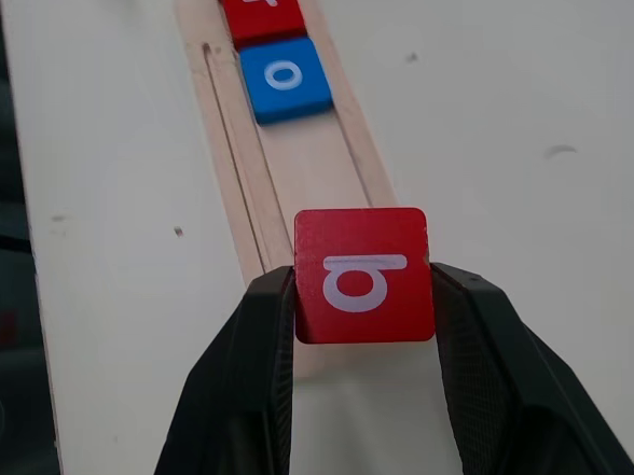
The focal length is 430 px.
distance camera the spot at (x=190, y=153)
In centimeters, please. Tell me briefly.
The distance between the lens and the spot at (x=190, y=153) is 18.2 cm.
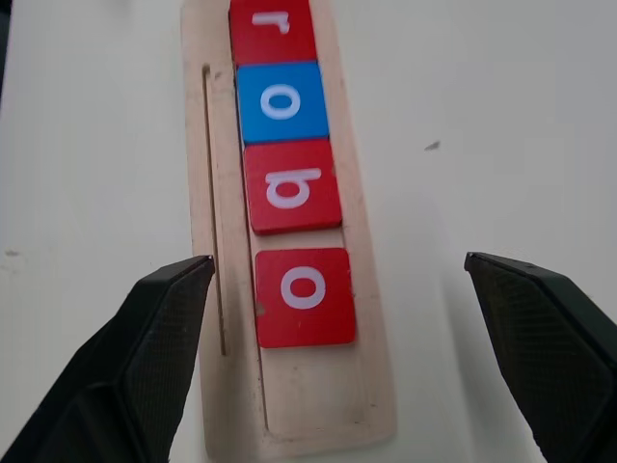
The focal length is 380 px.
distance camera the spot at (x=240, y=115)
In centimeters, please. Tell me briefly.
The distance between the lens and the spot at (x=240, y=115) is 13.9 cm.
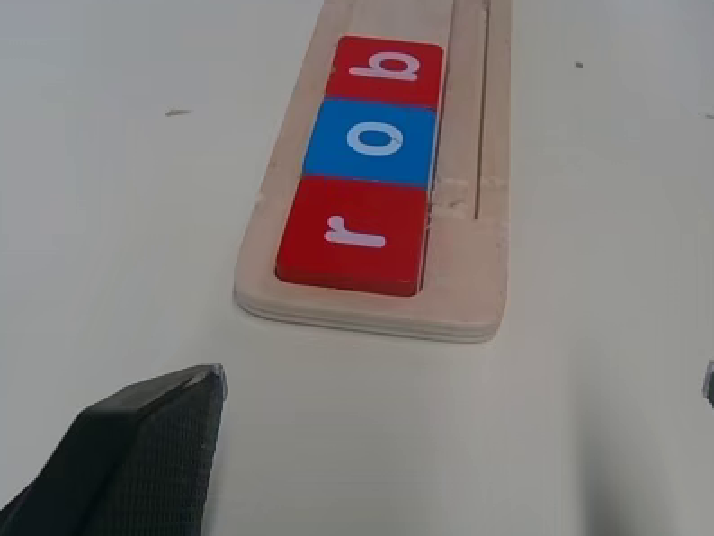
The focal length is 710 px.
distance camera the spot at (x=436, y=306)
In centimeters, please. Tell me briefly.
The distance between the lens and the spot at (x=436, y=306) is 16.9 cm.
